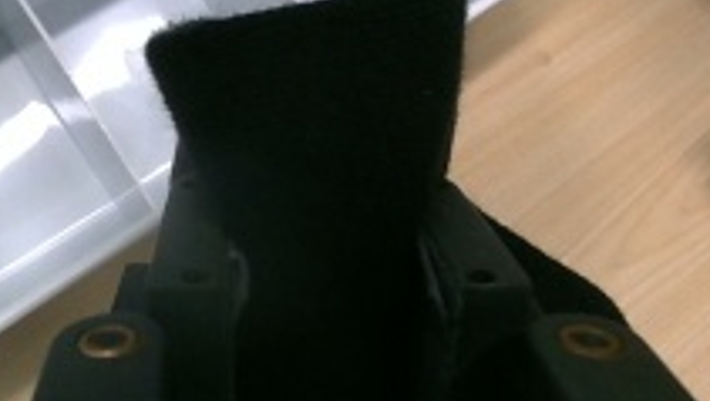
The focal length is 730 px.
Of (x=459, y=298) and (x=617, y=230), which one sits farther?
(x=617, y=230)

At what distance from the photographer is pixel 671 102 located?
31.6cm

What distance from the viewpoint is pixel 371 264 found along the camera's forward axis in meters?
0.087

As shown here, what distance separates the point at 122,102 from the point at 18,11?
0.182 feet

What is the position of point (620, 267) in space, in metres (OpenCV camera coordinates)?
(0.099, 0.025, 0.297)

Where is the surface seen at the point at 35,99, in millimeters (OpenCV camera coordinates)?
(-98, -31, 211)

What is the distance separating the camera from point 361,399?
94 millimetres

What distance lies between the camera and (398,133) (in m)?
0.081

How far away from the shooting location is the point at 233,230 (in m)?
0.083

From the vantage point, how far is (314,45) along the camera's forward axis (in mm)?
73

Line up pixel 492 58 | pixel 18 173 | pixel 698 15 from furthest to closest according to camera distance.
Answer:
pixel 698 15, pixel 492 58, pixel 18 173

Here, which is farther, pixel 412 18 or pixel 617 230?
pixel 617 230

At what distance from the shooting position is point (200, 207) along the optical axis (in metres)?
0.091

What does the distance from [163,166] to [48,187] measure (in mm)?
35

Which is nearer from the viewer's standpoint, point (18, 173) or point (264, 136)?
point (264, 136)

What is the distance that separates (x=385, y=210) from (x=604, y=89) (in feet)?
0.792

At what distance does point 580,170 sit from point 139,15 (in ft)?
0.572

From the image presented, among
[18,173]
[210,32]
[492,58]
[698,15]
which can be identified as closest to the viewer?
[210,32]

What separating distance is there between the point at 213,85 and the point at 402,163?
0.075 feet

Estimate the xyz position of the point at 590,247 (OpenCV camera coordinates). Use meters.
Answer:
(0.087, 0.017, 0.292)

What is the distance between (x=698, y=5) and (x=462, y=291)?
298mm

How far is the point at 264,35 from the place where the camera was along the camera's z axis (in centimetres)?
7.2

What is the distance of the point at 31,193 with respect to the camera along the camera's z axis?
0.685 feet
